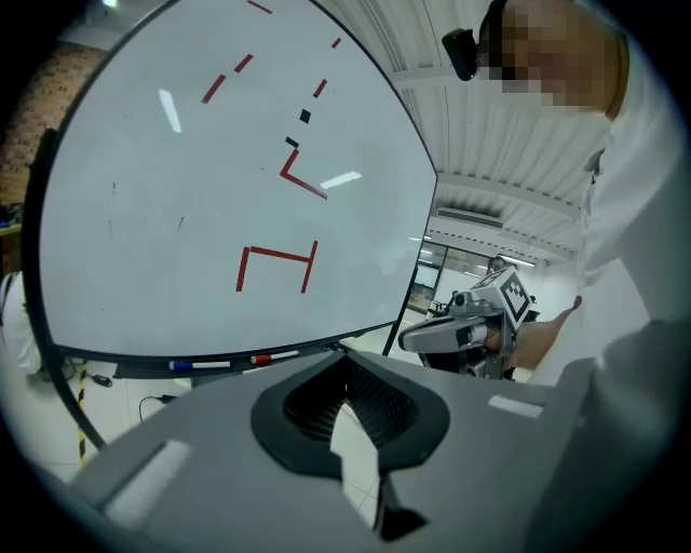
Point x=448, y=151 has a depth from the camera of 1650 mm.
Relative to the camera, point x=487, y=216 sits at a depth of 2552 mm.
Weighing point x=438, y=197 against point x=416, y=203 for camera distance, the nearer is point x=416, y=203.
